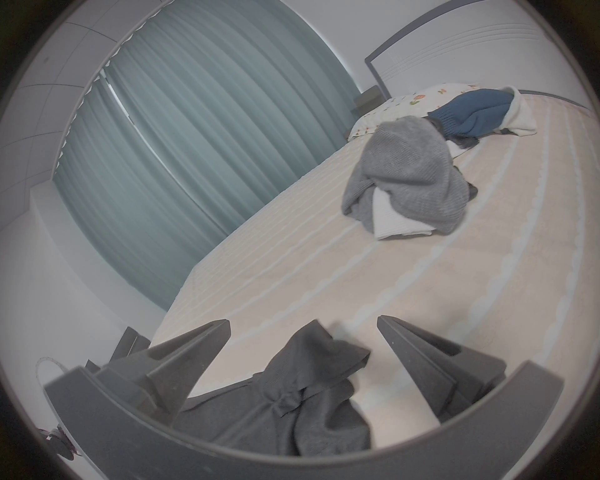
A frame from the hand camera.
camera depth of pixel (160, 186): 43.4 in
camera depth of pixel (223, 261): 26.8 in
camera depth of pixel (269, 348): 7.7 in
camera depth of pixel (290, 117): 42.4 in
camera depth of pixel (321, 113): 44.0 in
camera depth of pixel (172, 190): 45.0 in
